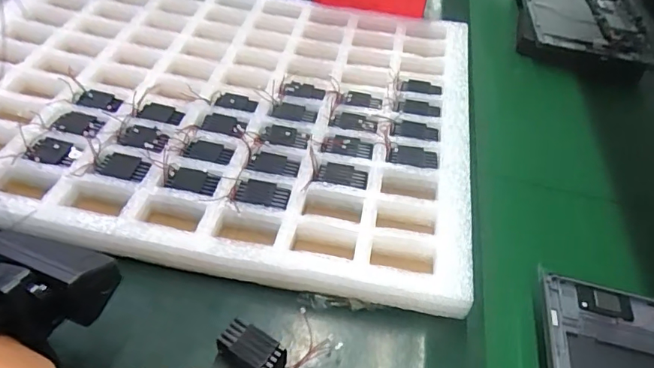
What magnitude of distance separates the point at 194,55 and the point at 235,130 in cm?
12.9

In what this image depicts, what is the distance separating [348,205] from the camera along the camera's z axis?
366 millimetres

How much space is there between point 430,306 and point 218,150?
0.672ft

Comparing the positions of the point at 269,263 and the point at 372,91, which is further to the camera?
the point at 372,91

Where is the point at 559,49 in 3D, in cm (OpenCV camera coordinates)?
(29.5, -17.0, 60.9)

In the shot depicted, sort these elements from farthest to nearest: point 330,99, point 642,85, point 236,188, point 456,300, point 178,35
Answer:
point 642,85, point 178,35, point 330,99, point 236,188, point 456,300

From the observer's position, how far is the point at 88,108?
409 millimetres

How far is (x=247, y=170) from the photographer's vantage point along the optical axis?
0.374m

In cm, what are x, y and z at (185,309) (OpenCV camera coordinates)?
(-9.4, 8.3, 32.8)

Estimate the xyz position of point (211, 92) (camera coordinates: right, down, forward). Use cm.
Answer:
(-10.4, -8.3, 44.3)

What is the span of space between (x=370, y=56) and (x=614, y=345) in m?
0.336

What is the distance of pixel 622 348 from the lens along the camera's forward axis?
30.7cm

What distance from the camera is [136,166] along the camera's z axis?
37.9 cm

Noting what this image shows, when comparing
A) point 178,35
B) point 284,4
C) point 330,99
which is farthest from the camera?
point 284,4

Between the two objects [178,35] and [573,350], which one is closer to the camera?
[573,350]

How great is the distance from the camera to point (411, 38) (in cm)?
53.1

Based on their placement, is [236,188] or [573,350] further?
[236,188]

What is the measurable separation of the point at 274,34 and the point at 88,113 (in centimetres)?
20.7

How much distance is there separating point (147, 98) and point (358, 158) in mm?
194

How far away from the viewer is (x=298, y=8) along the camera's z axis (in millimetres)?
552

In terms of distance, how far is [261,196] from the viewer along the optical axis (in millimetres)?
359

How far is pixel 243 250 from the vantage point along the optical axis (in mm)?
320

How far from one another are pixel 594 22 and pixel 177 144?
2.011ft
